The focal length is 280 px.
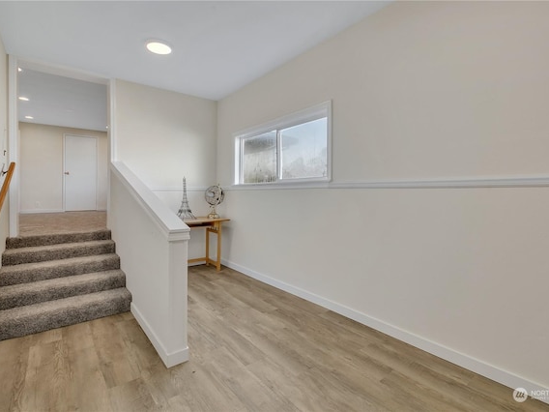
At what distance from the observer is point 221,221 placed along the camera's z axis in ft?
13.2

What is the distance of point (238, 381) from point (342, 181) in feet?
5.74

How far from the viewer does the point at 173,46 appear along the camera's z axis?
274 centimetres

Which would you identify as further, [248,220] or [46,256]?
[248,220]

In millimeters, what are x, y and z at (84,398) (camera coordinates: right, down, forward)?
(-1032, 1048, 1505)

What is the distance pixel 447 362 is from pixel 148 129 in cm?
406

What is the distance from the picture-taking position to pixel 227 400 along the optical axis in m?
1.50

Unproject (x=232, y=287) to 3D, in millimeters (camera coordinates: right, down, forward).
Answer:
(-498, 968, 3273)

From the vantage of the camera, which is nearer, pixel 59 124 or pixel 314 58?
pixel 314 58

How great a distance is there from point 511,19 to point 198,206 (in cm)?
388

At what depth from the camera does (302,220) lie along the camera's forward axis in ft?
9.73

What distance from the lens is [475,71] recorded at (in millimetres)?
1720

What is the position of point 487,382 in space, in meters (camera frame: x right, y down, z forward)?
(1.27, 1.05, 1.64)

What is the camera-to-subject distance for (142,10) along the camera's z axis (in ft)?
7.24

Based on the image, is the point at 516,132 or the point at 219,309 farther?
the point at 219,309

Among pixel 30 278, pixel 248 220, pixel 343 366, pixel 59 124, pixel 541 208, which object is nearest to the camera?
pixel 541 208

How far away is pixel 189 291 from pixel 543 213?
305 centimetres

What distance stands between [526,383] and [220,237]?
330 centimetres

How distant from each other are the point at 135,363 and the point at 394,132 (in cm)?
246

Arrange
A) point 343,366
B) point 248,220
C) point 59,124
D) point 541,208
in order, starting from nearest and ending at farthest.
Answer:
point 541,208, point 343,366, point 248,220, point 59,124

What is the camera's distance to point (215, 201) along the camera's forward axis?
4.32 meters

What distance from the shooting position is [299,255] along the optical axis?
3.01 metres

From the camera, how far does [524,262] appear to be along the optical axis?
61.3 inches
